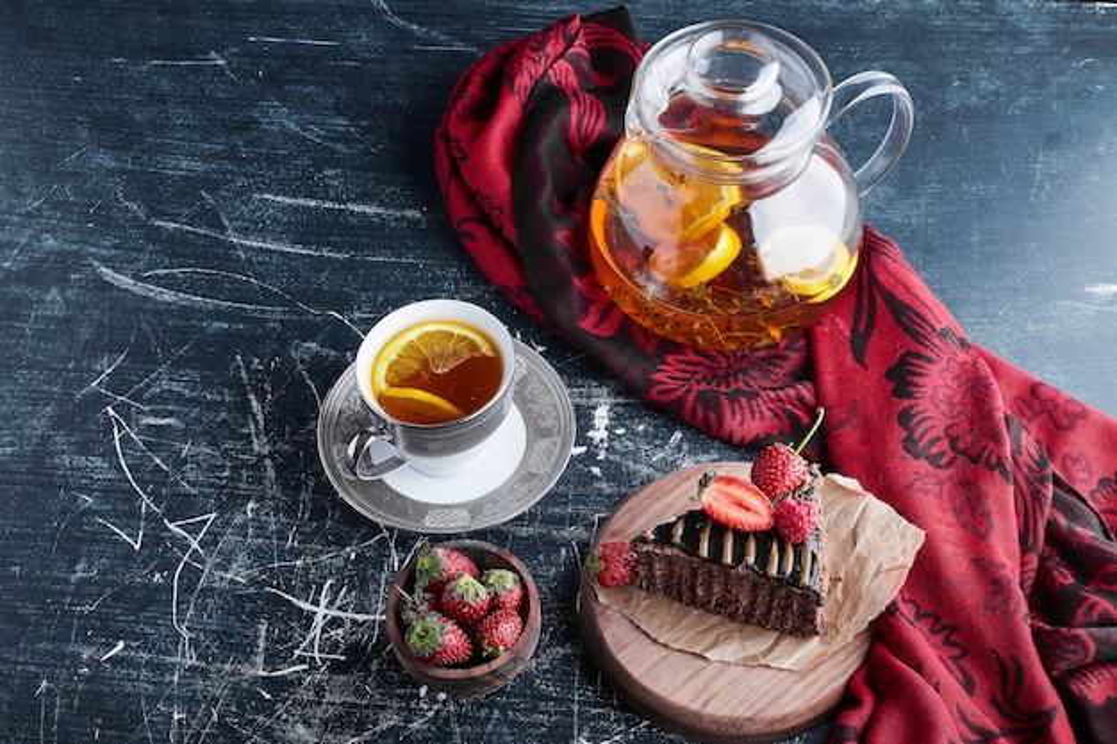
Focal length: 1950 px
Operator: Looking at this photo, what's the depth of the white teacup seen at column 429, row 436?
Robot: 1.001m
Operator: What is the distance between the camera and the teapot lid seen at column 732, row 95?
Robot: 1.044m
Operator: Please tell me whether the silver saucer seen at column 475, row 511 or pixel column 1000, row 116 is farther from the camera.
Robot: pixel column 1000, row 116
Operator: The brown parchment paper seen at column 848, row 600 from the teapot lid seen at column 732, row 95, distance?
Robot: 0.274m
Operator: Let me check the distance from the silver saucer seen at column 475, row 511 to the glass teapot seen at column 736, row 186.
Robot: 0.223m
